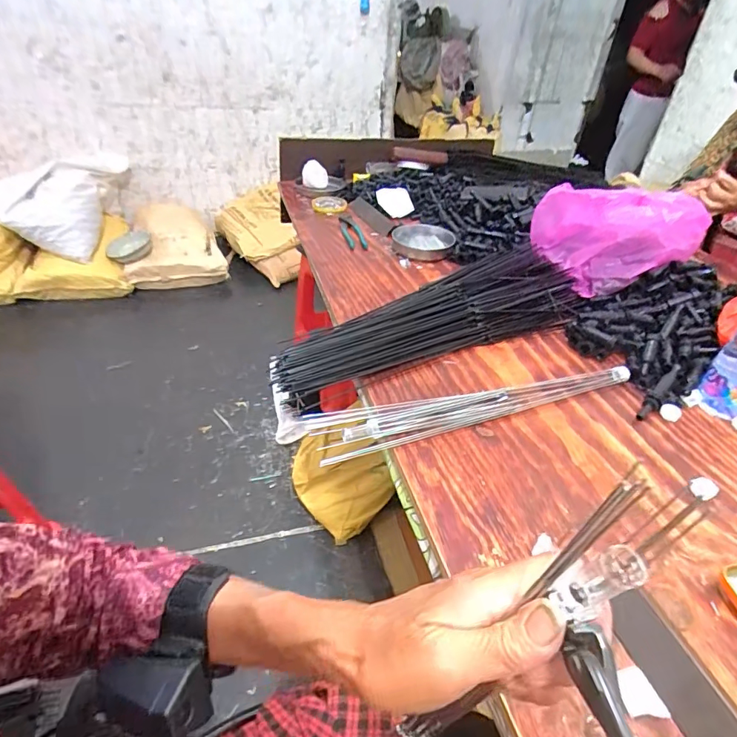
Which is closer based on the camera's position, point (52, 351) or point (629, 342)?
point (629, 342)

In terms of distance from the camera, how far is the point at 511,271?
0.835 meters

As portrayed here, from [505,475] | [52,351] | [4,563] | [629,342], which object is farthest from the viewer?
[52,351]

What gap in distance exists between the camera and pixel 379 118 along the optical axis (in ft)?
8.458

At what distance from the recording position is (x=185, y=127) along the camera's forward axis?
2.188 meters

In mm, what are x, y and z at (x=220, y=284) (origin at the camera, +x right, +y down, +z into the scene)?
(-698, -397, 2200)

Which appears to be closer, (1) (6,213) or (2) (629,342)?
(2) (629,342)

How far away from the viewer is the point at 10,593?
0.243 metres

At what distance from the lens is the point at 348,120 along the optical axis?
2.490 metres

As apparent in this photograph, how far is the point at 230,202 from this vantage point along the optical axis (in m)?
2.517

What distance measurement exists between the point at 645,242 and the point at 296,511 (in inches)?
41.61

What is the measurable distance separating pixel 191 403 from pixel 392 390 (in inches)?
46.56

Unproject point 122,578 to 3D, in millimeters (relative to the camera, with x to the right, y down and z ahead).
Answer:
(-158, 135, 300)

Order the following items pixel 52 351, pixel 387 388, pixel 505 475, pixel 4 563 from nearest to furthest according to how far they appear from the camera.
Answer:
pixel 4 563 < pixel 505 475 < pixel 387 388 < pixel 52 351

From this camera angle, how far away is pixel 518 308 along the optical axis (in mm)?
757

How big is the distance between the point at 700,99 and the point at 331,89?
61.68 inches

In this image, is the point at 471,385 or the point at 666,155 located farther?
the point at 666,155

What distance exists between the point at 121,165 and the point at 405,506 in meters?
2.351

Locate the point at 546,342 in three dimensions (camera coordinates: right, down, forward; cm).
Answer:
(28.0, -4.0, 73.5)

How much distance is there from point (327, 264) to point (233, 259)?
1.610m

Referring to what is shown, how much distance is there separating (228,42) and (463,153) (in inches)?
51.36

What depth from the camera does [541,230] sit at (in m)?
0.876

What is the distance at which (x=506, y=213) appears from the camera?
1023 millimetres
